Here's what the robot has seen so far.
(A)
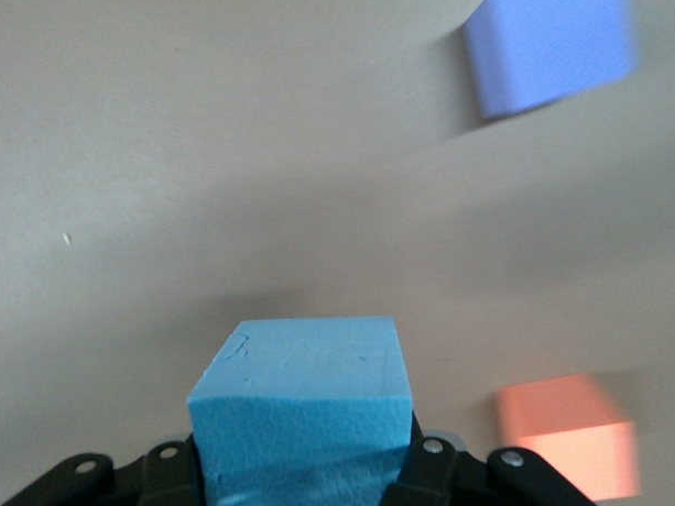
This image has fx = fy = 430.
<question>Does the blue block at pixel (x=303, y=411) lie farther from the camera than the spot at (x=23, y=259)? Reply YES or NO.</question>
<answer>NO</answer>
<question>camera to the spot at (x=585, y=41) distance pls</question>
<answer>20.9cm</answer>
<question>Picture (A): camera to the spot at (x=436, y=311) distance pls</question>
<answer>32.0cm</answer>
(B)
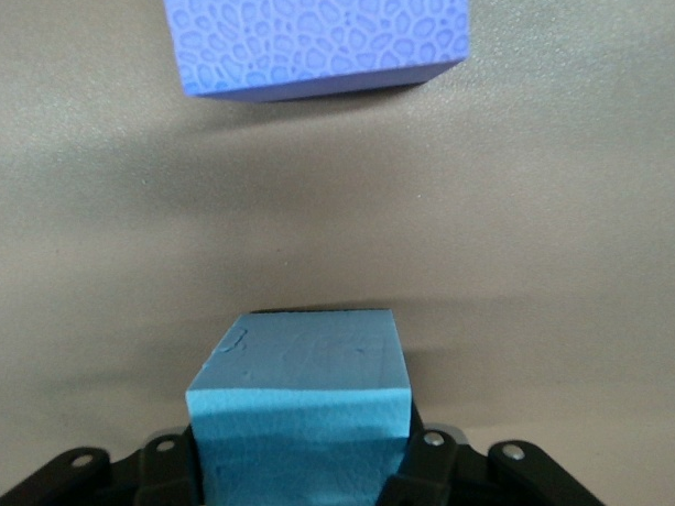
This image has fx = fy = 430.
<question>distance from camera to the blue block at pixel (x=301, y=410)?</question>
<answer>11.3cm</answer>
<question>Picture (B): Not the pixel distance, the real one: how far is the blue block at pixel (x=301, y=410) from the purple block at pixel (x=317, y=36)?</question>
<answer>9.0cm</answer>
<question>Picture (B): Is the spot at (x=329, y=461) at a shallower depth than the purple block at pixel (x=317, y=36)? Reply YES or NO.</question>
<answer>NO</answer>
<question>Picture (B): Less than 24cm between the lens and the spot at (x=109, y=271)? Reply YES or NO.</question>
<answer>YES</answer>
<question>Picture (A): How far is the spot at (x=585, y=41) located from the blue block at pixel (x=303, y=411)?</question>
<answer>22.1cm</answer>
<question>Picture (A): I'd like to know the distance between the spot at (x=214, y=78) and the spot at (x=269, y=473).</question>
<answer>25.1cm</answer>
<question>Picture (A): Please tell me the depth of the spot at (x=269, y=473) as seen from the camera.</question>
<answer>11.8cm</answer>
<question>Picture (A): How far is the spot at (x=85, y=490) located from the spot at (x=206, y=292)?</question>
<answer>23.3cm</answer>
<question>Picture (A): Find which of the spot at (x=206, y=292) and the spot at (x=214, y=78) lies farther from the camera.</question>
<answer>the spot at (x=206, y=292)</answer>
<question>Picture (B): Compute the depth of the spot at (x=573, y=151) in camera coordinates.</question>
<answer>14.4cm</answer>
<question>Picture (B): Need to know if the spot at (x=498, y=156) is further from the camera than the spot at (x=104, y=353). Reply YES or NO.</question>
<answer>NO</answer>
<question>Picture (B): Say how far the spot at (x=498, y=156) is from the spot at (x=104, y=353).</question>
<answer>17.7cm</answer>
